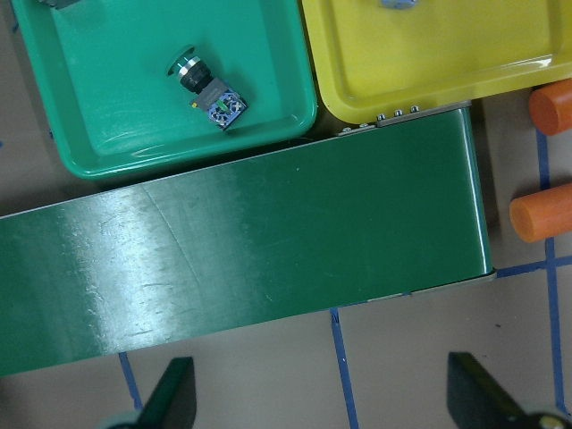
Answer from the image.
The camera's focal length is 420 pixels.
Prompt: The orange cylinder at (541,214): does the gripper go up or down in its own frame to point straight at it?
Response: For pointing at the orange cylinder at (541,214), the required vertical shift in the gripper frame is up.

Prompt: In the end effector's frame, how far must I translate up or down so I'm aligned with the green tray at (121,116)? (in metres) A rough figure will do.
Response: The gripper's vertical error to the green tray at (121,116), expressed in its own frame, is 0.13 m up.

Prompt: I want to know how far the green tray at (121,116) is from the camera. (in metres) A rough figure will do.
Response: The camera sees the green tray at (121,116) at a depth of 0.42 m.

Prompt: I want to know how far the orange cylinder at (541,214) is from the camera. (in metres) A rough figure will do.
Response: The camera sees the orange cylinder at (541,214) at a depth of 0.40 m.

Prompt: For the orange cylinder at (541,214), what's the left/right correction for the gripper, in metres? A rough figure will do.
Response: In the left-right direction, the orange cylinder at (541,214) is displaced from the claw by 0.23 m right.

